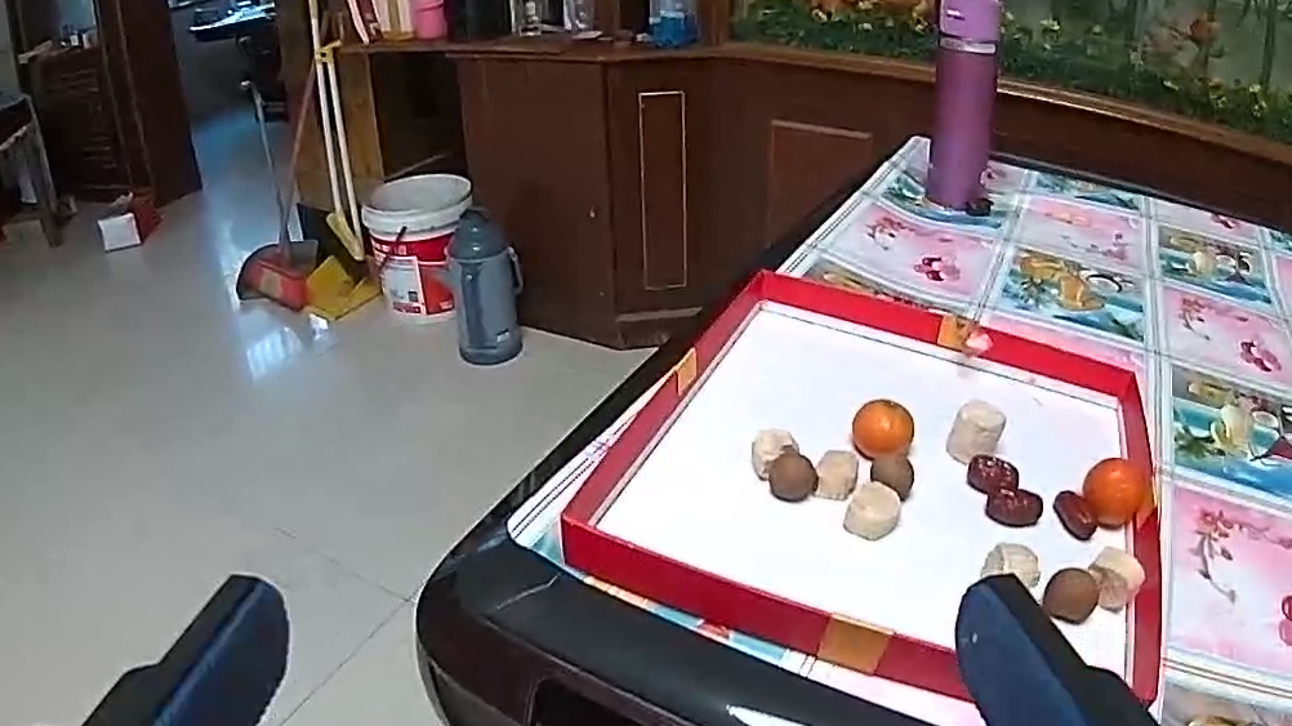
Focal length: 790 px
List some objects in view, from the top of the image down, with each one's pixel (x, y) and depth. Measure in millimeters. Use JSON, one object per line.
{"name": "white red bucket", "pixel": [409, 223], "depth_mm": 1947}
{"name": "blue-gray thermos", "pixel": [482, 264], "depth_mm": 1793}
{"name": "beige cylindrical snack", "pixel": [978, 427], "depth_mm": 376}
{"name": "beige cylindrical snack", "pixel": [838, 471], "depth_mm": 365}
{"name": "brown round nut", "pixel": [987, 473], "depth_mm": 361}
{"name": "brown round nut", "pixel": [792, 477], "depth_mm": 363}
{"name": "brown round nut", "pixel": [1020, 508], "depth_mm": 343}
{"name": "beige cylindrical snack", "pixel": [873, 510], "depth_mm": 343}
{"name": "brown round nut", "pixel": [1070, 510], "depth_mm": 341}
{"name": "red shallow box", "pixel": [675, 513], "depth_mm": 365}
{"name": "beige cylindrical snack", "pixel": [1017, 560], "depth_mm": 299}
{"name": "beige cylindrical snack", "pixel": [1119, 575], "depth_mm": 286}
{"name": "brown round nut", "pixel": [1070, 595], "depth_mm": 290}

